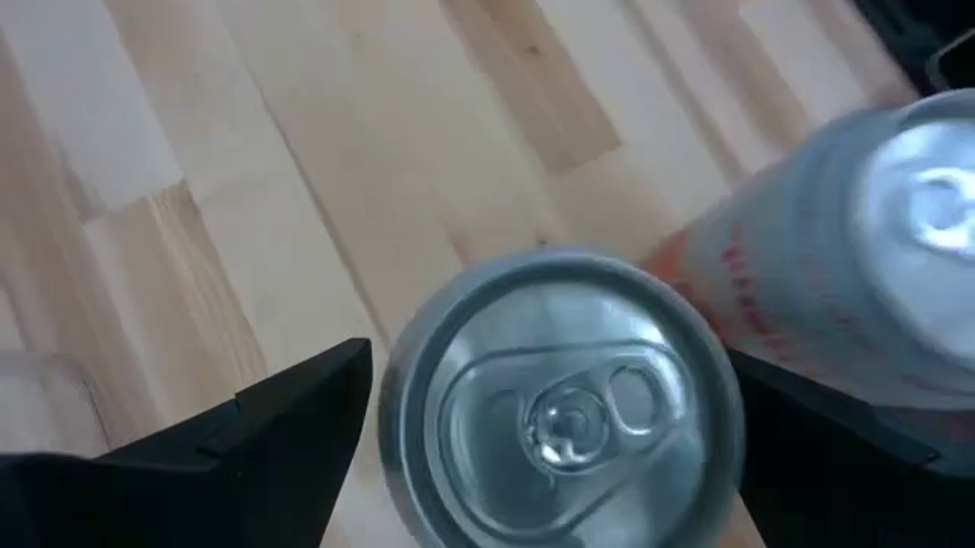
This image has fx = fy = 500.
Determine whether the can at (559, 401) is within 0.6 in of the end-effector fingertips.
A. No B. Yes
A. No
